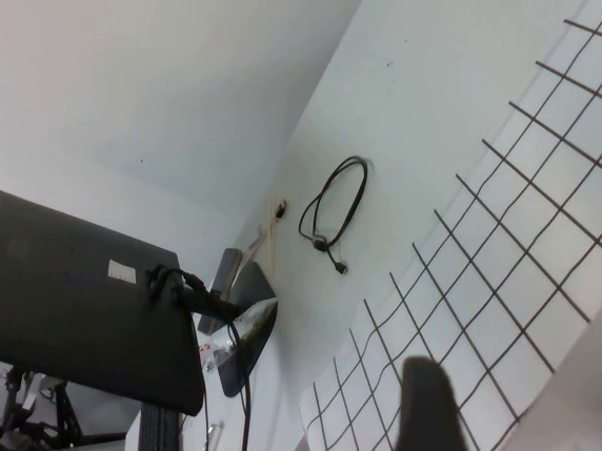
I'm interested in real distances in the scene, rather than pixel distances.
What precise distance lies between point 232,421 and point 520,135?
58.3 cm

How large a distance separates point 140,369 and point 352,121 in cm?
45.7

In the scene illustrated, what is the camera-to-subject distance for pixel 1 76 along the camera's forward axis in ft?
4.387

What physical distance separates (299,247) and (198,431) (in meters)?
0.361

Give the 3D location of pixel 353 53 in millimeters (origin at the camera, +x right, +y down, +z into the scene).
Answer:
(85, -283, 1052)

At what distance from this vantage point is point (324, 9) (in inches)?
50.60

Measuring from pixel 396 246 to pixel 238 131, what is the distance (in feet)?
2.768

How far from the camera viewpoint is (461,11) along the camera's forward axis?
2.458 feet

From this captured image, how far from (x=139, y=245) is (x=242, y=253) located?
0.194m

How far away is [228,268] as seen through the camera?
1.185 metres

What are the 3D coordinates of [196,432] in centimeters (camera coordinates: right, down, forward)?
(-17.2, 34.1, 105.0)

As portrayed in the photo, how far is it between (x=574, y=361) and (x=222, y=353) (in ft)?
2.212

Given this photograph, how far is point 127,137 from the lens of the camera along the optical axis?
144.4cm

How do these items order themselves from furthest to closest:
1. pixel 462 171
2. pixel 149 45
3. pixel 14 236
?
pixel 149 45 → pixel 14 236 → pixel 462 171

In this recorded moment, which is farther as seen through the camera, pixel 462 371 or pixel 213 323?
pixel 213 323

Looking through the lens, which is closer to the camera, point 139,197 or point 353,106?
point 353,106

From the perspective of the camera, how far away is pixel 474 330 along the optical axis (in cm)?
50.9

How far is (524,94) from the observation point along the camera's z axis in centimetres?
57.5

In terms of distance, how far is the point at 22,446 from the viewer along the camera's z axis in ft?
8.753

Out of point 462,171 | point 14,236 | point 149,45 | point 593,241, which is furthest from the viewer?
point 149,45

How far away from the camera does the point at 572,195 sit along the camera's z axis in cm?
47.1

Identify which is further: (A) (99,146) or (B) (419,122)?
(A) (99,146)

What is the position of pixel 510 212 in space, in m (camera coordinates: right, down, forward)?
(0.173, -0.010, 0.526)
